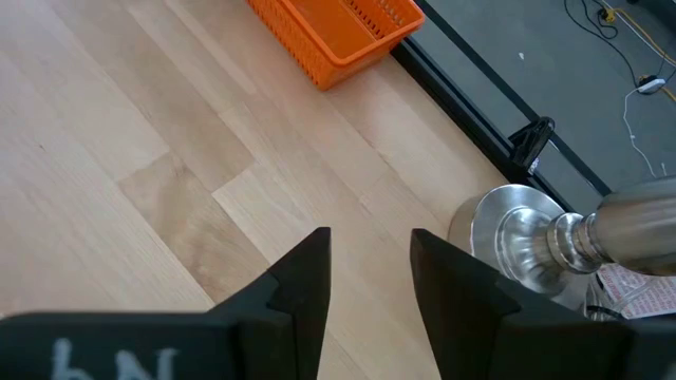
[request] The orange basket @ 336,33, relative to the gripper: left side or right side?
Options: right | left
[reply] left
[request] Robot self-check: advance 170 mm in gripper direction; still short of the orange basket @ 336,33?
Options: Yes | No
[reply] Yes
